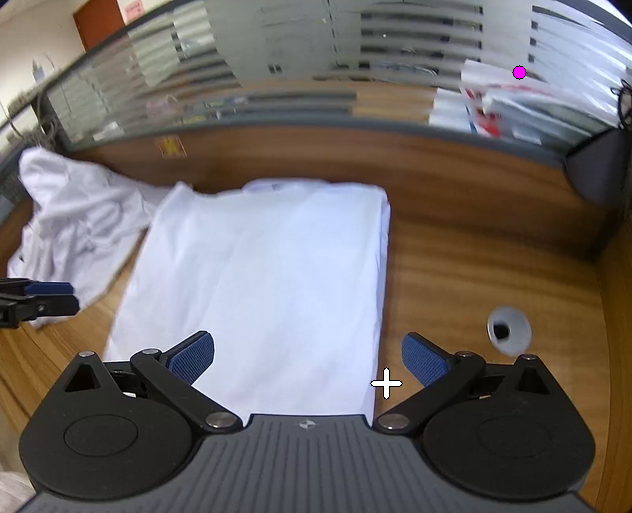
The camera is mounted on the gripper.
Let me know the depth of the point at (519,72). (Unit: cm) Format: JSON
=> {"result_cm": 20.4}
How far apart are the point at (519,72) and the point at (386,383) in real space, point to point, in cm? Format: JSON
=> {"result_cm": 36.5}
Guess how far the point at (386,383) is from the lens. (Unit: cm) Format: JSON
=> {"result_cm": 28.0}
